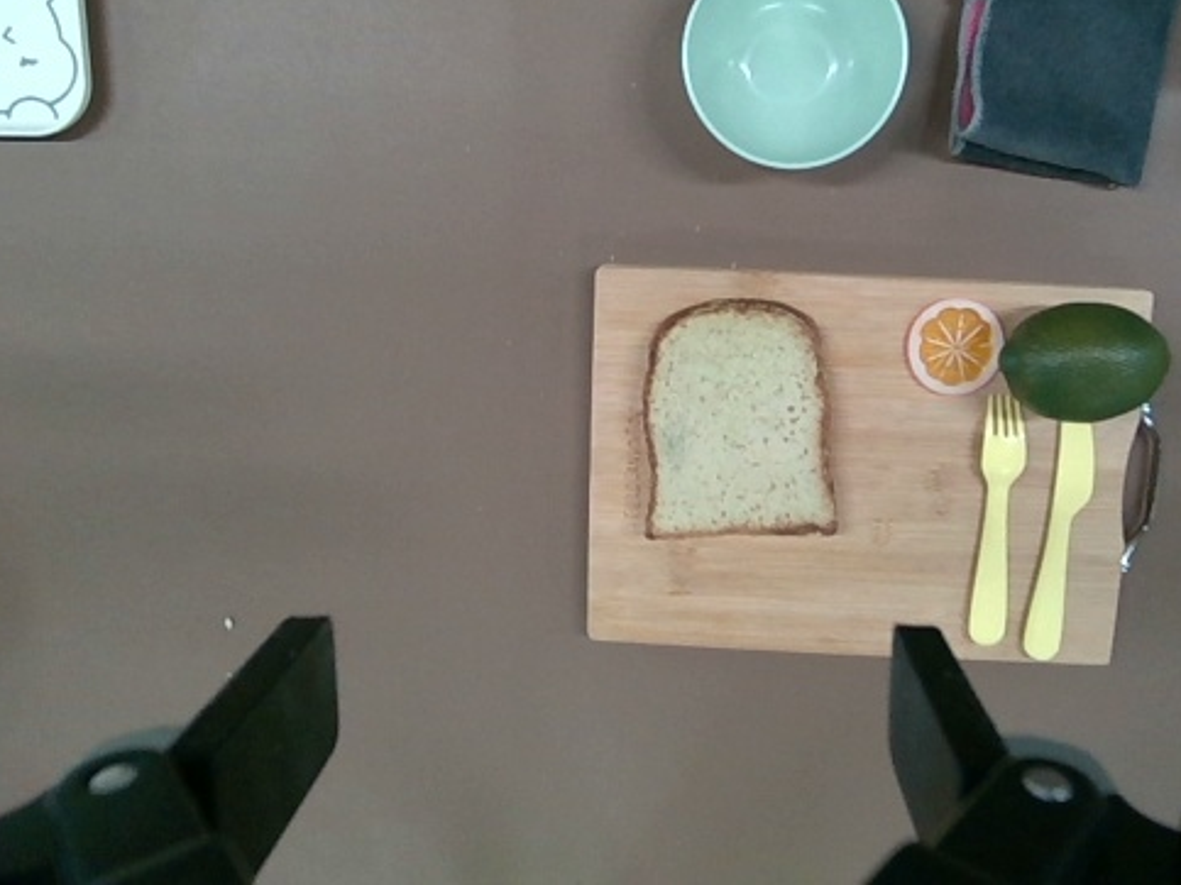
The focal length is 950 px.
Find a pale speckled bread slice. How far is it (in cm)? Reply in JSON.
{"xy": [734, 385], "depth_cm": 57.0}
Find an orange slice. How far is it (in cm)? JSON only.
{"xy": [957, 336], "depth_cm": 55.6}
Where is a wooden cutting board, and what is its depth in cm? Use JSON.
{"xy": [805, 592], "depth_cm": 58.9}
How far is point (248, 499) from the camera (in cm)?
60.8
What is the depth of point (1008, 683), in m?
0.605
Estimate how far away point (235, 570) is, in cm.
61.5
